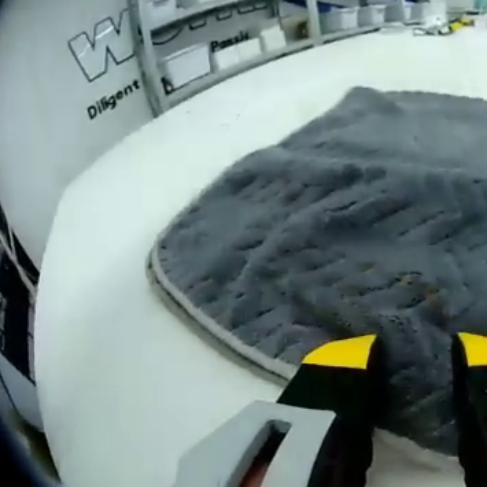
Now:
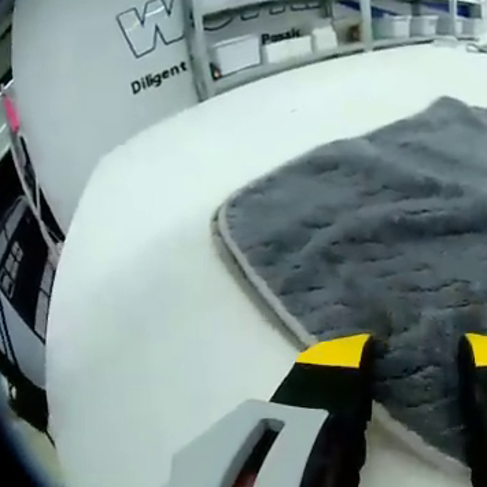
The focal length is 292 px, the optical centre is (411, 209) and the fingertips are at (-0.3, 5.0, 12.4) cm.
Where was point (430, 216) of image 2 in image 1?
[359, 206]
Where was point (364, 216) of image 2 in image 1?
[293, 223]
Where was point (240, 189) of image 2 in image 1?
[167, 227]
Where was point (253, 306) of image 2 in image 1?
[206, 346]
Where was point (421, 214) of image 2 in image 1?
[350, 207]
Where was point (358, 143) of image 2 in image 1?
[273, 151]
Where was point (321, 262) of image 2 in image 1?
[263, 283]
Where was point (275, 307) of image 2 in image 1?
[230, 343]
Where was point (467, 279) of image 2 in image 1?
[416, 270]
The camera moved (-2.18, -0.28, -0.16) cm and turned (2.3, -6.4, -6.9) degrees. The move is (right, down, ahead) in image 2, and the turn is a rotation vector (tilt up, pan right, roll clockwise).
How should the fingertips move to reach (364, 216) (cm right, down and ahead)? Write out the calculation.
Same point in image 1: (293, 223)
Lens distortion: too large to triangulate
Depth ≈ 19.4 cm
Right of the camera = (x − centre x) × depth / focal length = (364 − 411) × 19.4 / 292 = -3.1 cm
Down from the camera = (y − centre y) × depth / focal length = (216 − 209) × 19.4 / 292 = 0.5 cm
Offset = (right, down, depth) − fingertips = (-3.1, 0.5, 19.4) − (-0.3, 5.0, 12.4) = (-2.8, -4.5, 7.0) cm
Between the fingers? no
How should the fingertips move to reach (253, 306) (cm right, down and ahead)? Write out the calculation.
Same point in image 1: (206, 346)
Lens distortion: too large to triangulate
Depth ≈ 15.2 cm
Right of the camera ≈ -9.7 cm
Down from the camera ≈ 6.0 cm
Offset = (right, down, depth) − fingertips = (-9.7, 6.0, 15.2) − (-0.3, 5.0, 12.4) = (-9.4, 1.0, 2.8) cm
Between the fingers? no
